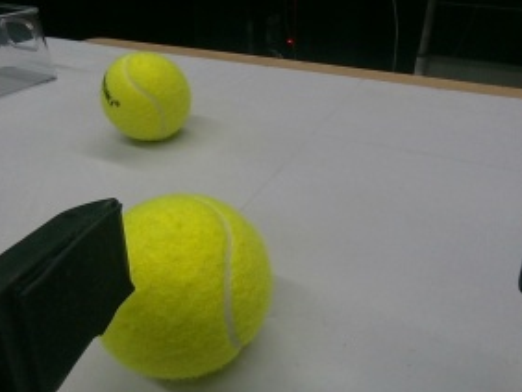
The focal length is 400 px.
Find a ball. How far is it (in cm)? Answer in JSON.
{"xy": [187, 318], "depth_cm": 12.5}
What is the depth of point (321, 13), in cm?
169.9
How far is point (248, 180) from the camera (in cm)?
27.0
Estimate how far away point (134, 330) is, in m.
0.124
